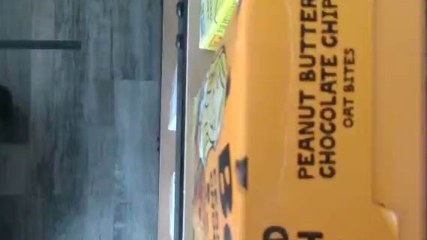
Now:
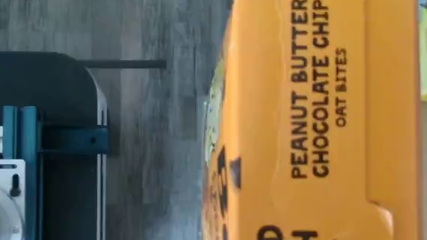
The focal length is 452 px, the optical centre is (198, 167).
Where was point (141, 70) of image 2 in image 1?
[53, 51]
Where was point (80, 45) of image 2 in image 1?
out of view
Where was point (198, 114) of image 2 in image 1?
[115, 99]
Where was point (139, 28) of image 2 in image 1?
[52, 7]
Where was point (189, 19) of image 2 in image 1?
out of view
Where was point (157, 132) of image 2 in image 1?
[71, 117]
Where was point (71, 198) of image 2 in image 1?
out of view
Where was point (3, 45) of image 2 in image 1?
out of view
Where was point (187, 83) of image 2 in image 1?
[103, 65]
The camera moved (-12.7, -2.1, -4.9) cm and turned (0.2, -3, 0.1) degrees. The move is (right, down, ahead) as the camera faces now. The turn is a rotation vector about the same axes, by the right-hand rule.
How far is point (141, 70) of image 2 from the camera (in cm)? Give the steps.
Same point in image 1: (53, 51)
Lens distortion: small
With the camera's turn undone = (53, 51) rotated by (-0.2, 3, -0.1) degrees = (79, 55)
Shift in x = 79 − 141 = -62 px
Pixels from centre = 79 − 198 = -119 px
Depth = (focal length × move right − pixels from centre × move ahead) / shift = (452 × (-12.7) − (-119) × (-4.9)) / (-62) = (-5740.4 − 583.1) / (-62) = -6323.5 / (-62) = 102.0 cm
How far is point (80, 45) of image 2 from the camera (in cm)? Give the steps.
Same point in image 1: out of view, so can't triangulate
Depth by eye ≈ 103.1 cm
